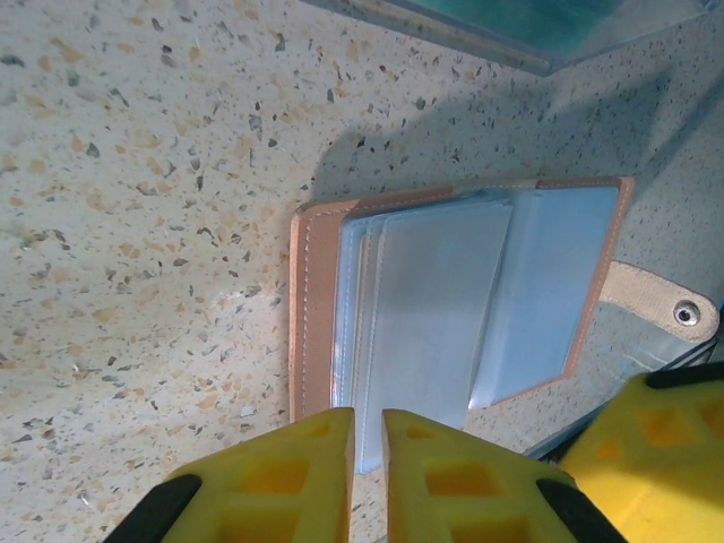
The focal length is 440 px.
Prompt: delta depth the spot at (399, 284) vs the spot at (213, 182)? No need to be exact.
Response: 0.03 metres

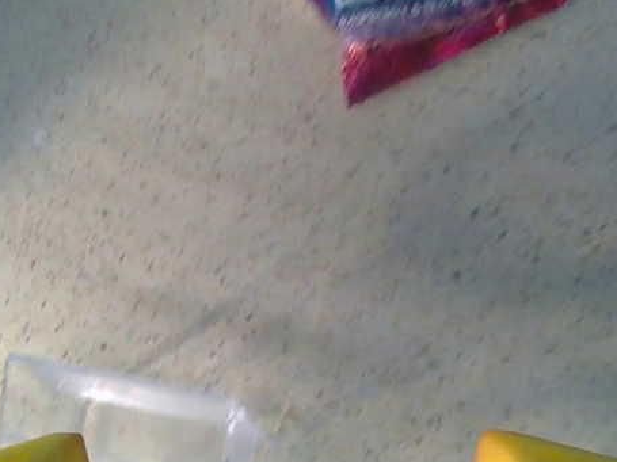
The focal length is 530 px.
Prompt: delta depth the spot at (149, 3) vs the spot at (377, 325)?
A. 0.14 metres B. 0.04 metres C. 0.08 metres
Response: C

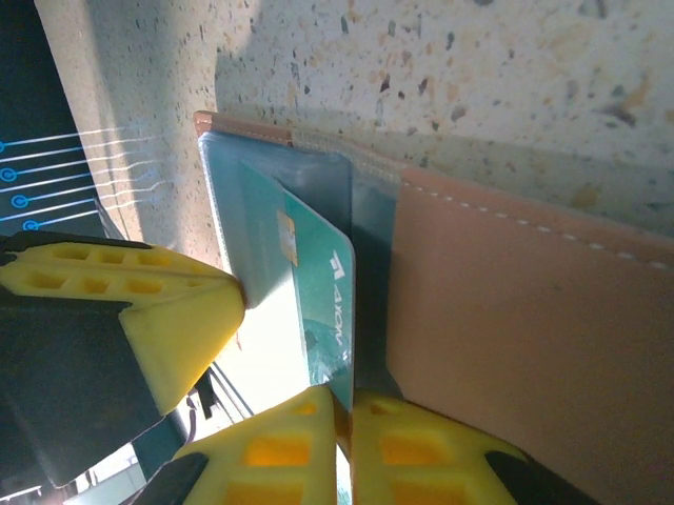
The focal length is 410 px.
Prompt: delta depth the spot at (187, 381) vs the spot at (347, 124)? No need to be exact.
Response: 0.03 metres

